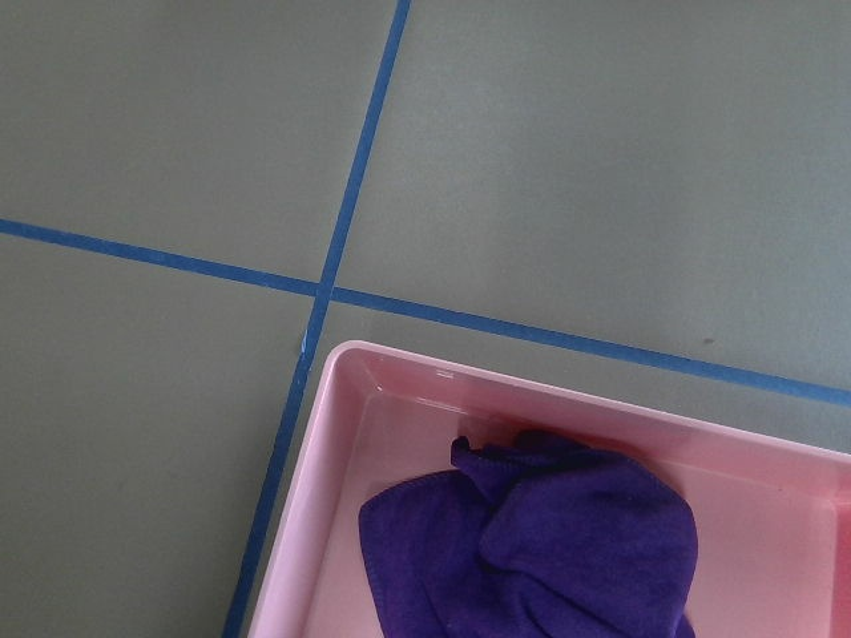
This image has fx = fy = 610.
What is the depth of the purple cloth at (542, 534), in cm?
35.0
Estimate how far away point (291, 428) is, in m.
0.40
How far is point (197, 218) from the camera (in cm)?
43.8
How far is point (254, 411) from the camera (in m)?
0.40
